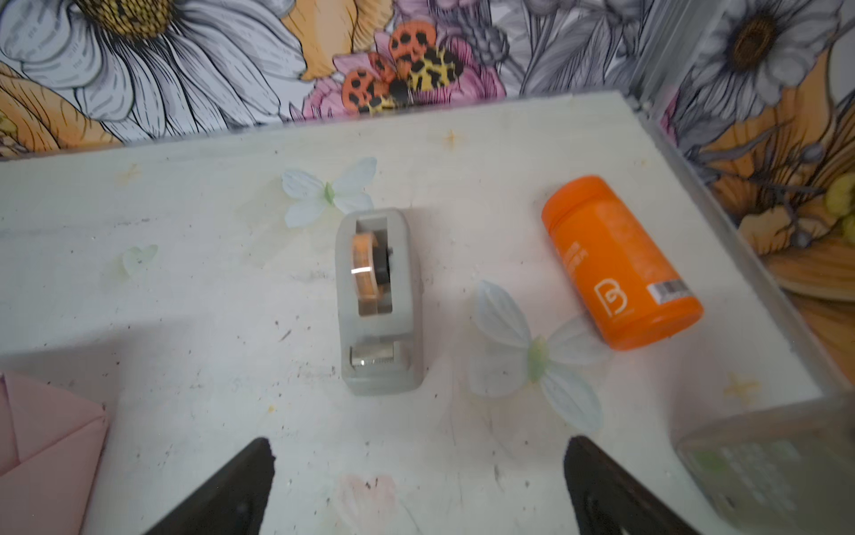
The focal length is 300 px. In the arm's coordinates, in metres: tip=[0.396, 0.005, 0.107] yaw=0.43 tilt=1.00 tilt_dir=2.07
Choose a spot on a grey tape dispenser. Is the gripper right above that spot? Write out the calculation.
Grey tape dispenser: pixel (376, 301)
Going straight down, the gripper lands at: (434, 463)
Offset right in the image ≈ -0.033 m
Offset up in the image ≈ 0.087 m
Image right, in the arm's axes = (cos(yaw), sin(yaw)) = (cos(0.43), sin(0.43)) = (0.909, 0.417)
Image up, in the arm's axes = (-sin(yaw), cos(yaw)) = (-0.417, 0.909)
Move = offset right · image right + offset up · image up = -0.033 · (0.909, 0.417) + 0.087 · (-0.417, 0.909) = (-0.066, 0.065) m
Goal = tip + move = (0.396, 0.005) + (-0.066, 0.065) = (0.330, 0.070) m
Length of the move = √((-0.066)² + 0.065²) = 0.093 m
Lined up (within 0.02 m)? 0.093 ≥ 0.02, so no
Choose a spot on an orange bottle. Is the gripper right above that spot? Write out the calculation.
Orange bottle: pixel (620, 264)
Going straight down, the gripper lands at: (434, 463)
Offset right in the image ≈ 0.120 m
Offset up in the image ≈ 0.096 m
Image right, in the arm's axes = (cos(yaw), sin(yaw)) = (cos(0.43), sin(0.43)) = (0.909, 0.417)
Image up, in the arm's axes = (-sin(yaw), cos(yaw)) = (-0.417, 0.909)
Move = offset right · image right + offset up · image up = 0.120 · (0.909, 0.417) + 0.096 · (-0.417, 0.909) = (0.069, 0.137) m
Goal = tip + move = (0.396, 0.005) + (0.069, 0.137) = (0.465, 0.142) m
Length of the move = √(0.069² + 0.137²) = 0.153 m
Lined up (within 0.02 m)? 0.153 ≥ 0.02, so no
